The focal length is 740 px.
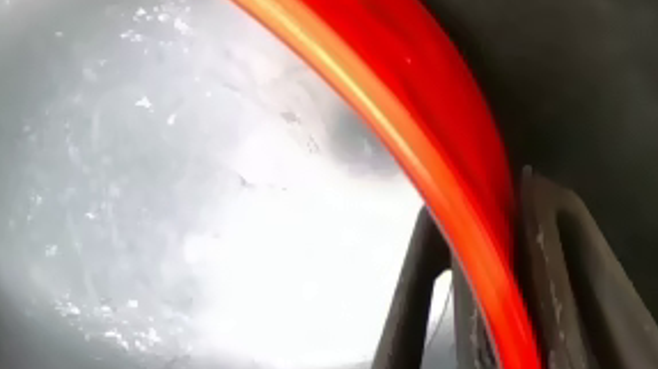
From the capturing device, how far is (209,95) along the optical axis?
138 millimetres

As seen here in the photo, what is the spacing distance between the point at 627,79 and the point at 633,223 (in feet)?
0.105

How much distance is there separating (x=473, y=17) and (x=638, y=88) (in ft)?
0.122

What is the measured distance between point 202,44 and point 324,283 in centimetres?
4.9

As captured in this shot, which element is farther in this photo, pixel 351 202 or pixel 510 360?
pixel 351 202

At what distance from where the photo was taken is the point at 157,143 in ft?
0.471

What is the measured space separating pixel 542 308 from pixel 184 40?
0.267ft

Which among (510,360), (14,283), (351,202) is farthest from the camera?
(14,283)

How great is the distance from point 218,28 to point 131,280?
2.17 inches

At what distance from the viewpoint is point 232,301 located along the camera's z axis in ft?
0.497

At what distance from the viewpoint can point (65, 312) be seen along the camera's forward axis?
16.1 cm

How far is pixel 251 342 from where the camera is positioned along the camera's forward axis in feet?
0.503

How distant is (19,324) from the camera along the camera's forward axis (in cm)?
16.4

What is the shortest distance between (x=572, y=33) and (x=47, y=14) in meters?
0.098

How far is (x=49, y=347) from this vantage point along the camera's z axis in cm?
16.4

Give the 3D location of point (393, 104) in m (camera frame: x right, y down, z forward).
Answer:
(0.007, -0.008, 0.075)

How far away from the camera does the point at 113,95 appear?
14.2 centimetres

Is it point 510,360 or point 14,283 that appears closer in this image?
point 510,360

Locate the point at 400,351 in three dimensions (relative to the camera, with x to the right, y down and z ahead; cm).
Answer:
(0.8, 1.9, 8.4)

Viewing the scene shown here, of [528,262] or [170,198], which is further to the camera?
[170,198]

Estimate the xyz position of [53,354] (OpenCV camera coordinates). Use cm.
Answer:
(-5.7, 3.6, 16.4)

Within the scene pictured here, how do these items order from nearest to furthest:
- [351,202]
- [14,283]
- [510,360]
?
[510,360]
[351,202]
[14,283]

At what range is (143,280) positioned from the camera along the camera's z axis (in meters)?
0.154
